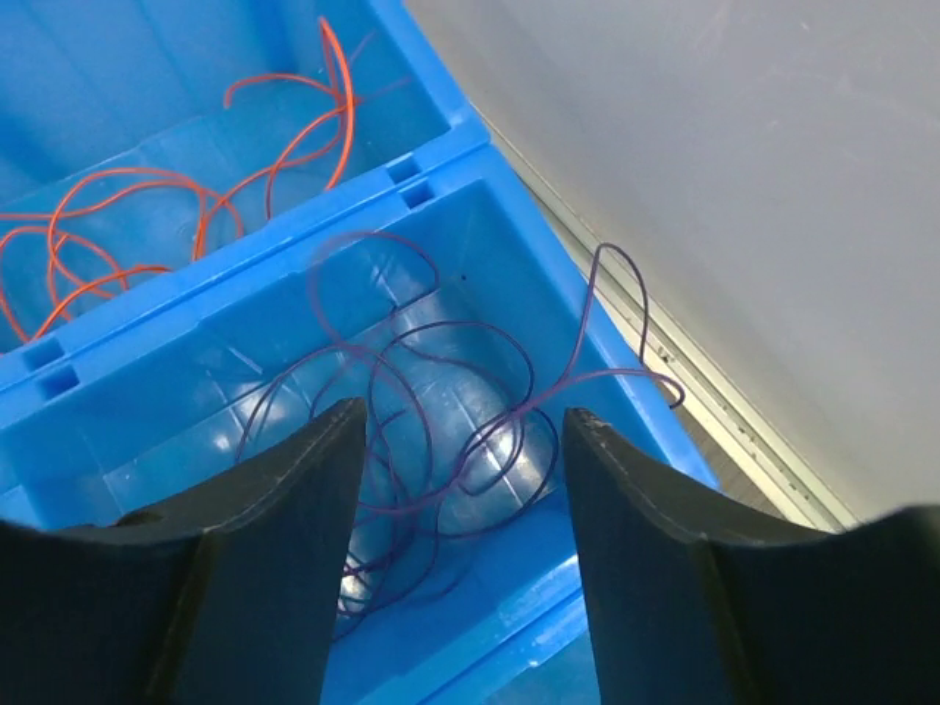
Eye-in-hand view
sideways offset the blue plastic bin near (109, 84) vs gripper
0.170 metres left.
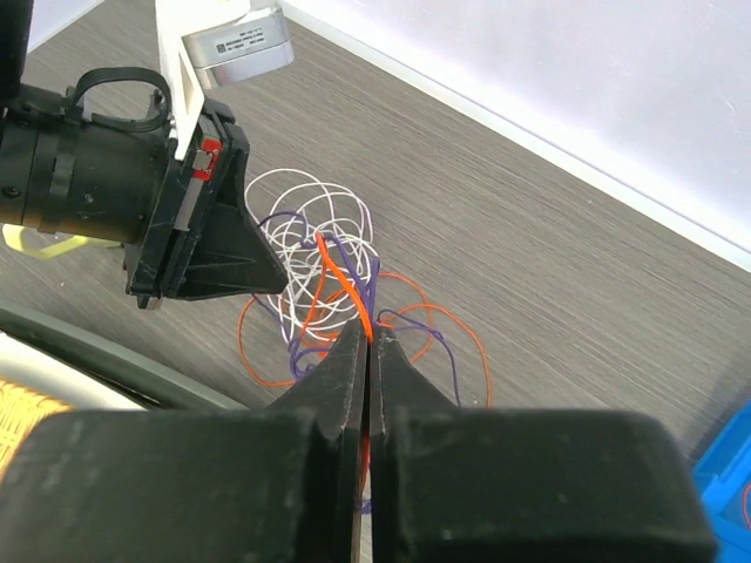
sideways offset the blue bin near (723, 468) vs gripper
0.254 metres right.
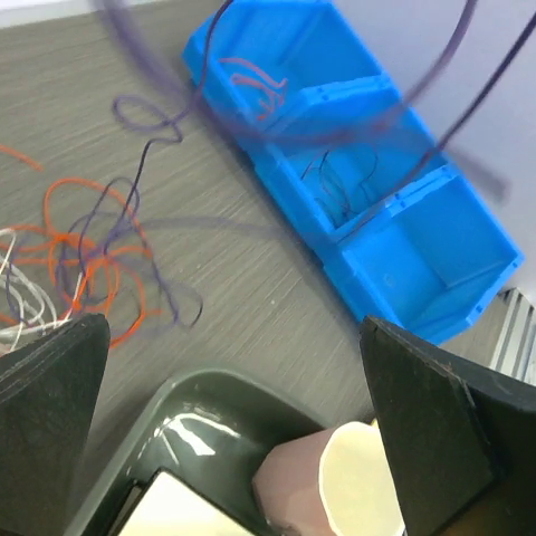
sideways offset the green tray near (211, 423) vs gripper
0.024 metres left.
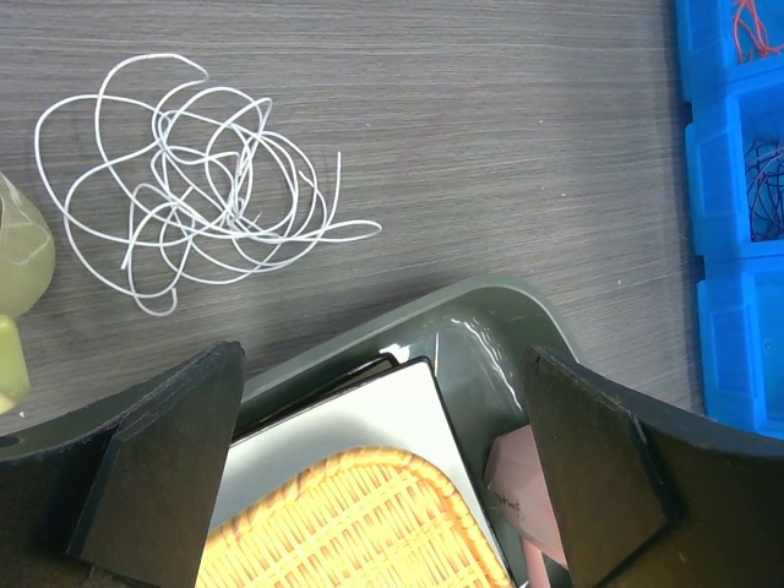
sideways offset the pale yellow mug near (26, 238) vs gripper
0.150 metres left.
